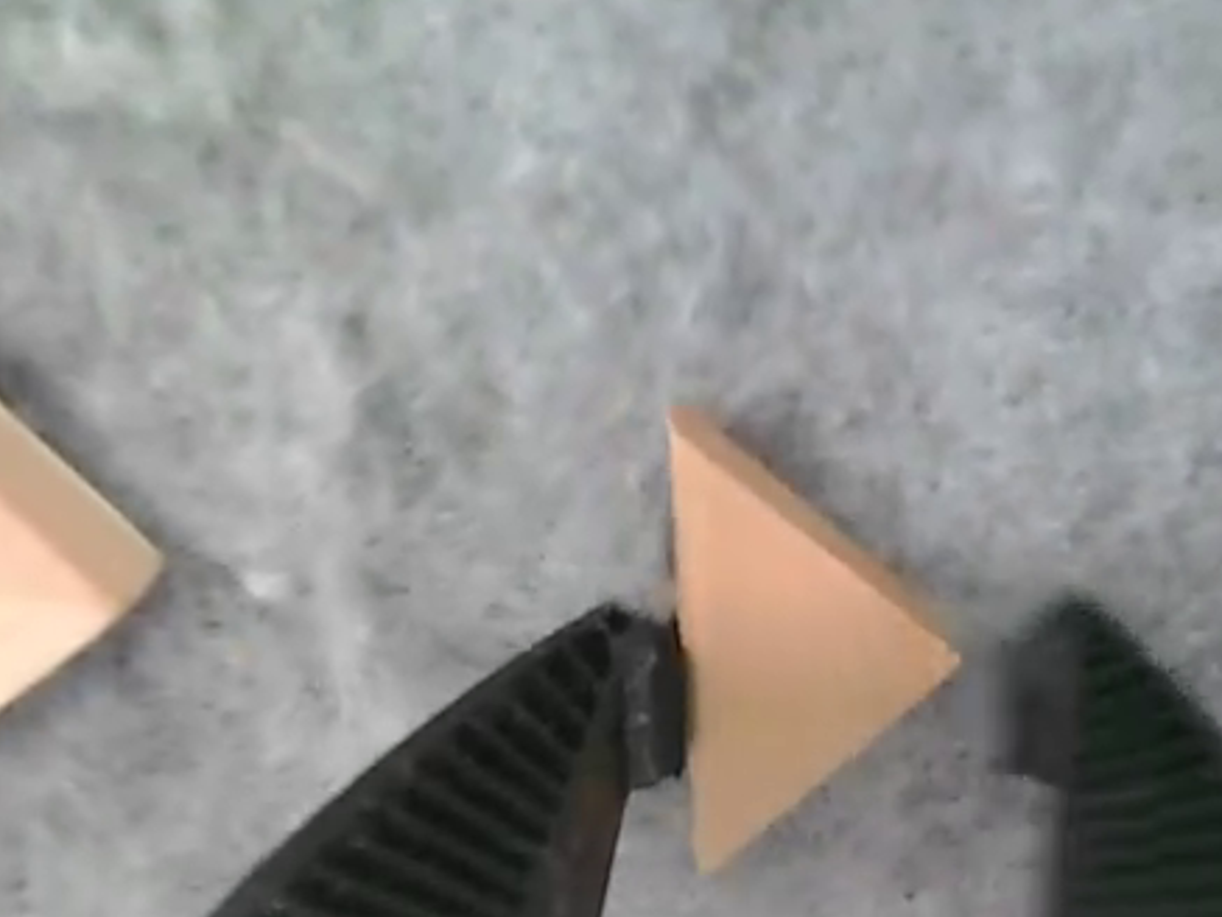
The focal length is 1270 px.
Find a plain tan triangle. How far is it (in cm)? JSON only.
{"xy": [784, 627], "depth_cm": 11.1}
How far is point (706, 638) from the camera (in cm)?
11.2
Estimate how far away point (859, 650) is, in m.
0.11
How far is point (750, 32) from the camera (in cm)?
9.5
